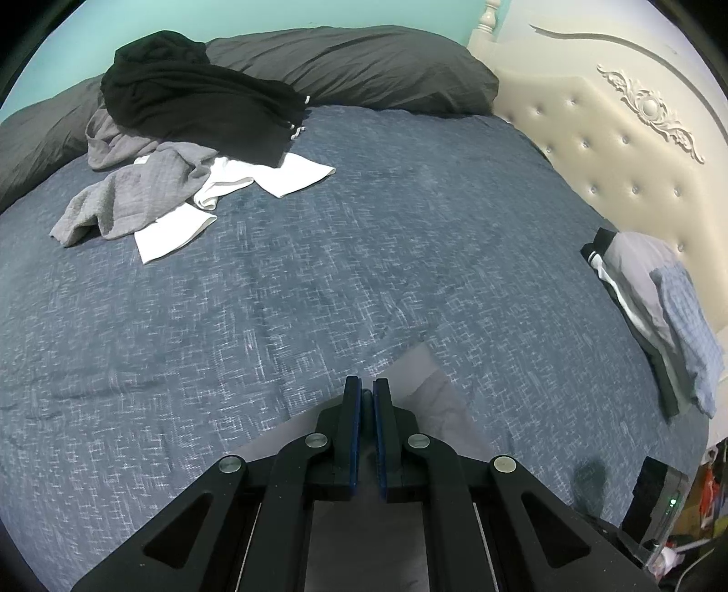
The spot at x=581, y=344 and the spot at x=563, y=276: which one is nearer to the camera?
[1] the spot at x=563, y=276
[2] the spot at x=581, y=344
[2]
nearer the camera? the spot at x=400, y=267 or the spot at x=310, y=190
[1] the spot at x=310, y=190
[2] the spot at x=400, y=267
[2]
am i right that the spot at x=473, y=254 is further from camera than the spot at x=498, y=362
[1] No
[2] Yes
[2]
Say how far the spot at x=581, y=344 is from the spot at x=310, y=190.
[1] 0.438 meters
[2] 0.675 meters
[3] 1.041 meters
[1]
